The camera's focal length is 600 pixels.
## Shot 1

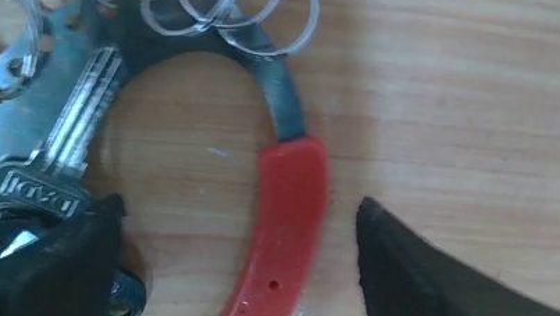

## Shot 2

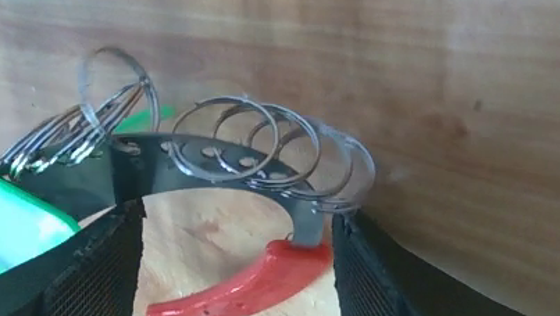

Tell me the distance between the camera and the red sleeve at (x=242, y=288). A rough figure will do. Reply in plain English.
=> Roughly 17 cm.
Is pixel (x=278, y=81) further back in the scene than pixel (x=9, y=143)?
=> no
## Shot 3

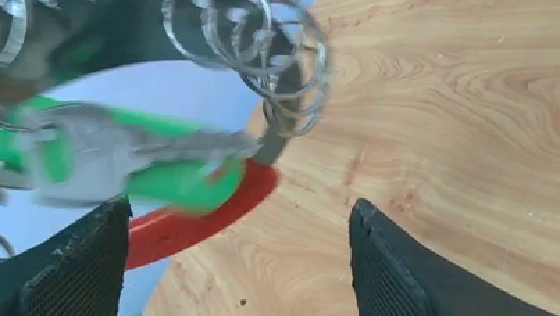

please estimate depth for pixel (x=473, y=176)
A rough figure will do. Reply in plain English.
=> Around 38 cm.
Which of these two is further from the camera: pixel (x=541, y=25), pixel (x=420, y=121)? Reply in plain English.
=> Pixel (x=420, y=121), it's more distant.
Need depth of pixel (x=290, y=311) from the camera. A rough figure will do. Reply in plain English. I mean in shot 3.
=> It's 49 cm away.
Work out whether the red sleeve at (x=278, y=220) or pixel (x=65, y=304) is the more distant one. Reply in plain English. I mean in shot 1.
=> The red sleeve at (x=278, y=220) is the more distant one.
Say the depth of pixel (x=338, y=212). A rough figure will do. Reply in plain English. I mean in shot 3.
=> Roughly 50 cm.
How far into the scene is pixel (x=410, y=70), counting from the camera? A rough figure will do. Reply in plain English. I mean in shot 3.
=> Approximately 51 cm.
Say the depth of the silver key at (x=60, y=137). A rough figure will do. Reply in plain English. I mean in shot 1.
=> I'd say 13 cm.
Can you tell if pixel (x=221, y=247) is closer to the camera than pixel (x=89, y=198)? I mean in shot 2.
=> no
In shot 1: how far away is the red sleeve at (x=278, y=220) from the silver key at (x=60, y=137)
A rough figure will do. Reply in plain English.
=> About 6 cm.
